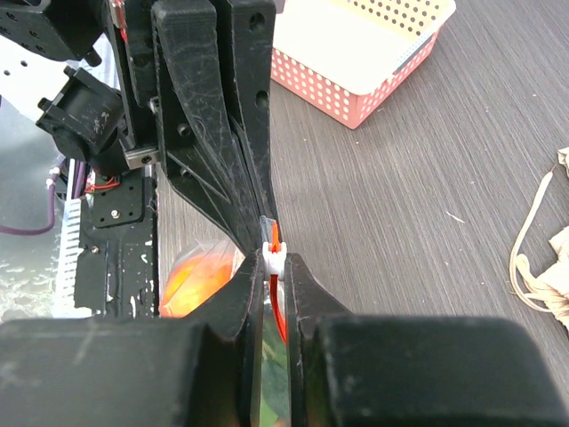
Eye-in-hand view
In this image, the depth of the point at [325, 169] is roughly 0.471 metres.
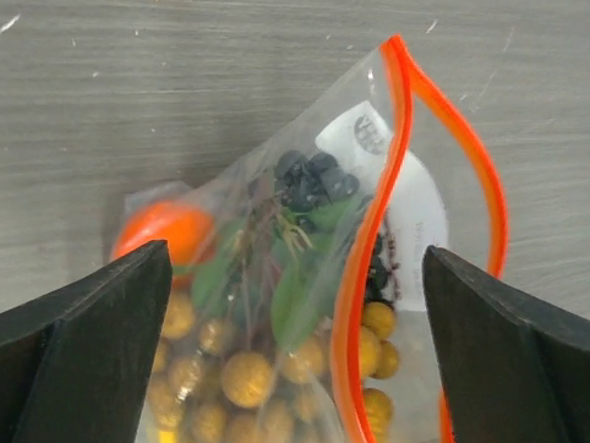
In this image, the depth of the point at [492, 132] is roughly 0.466 metres.
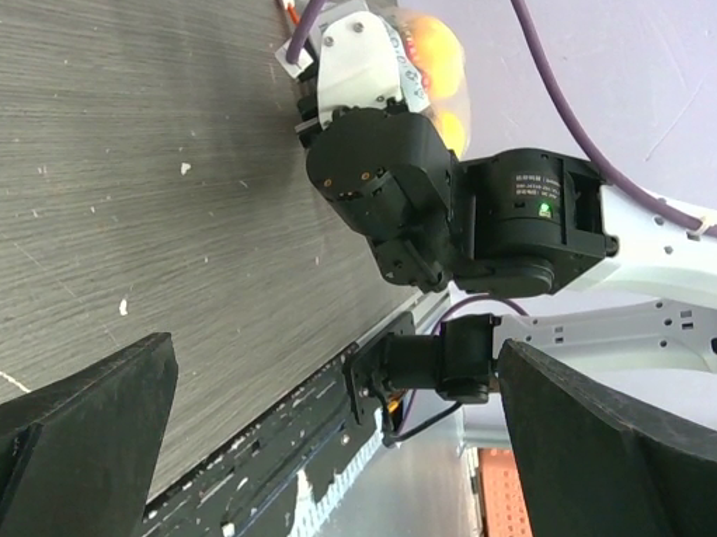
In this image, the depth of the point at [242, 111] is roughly 0.430 metres.
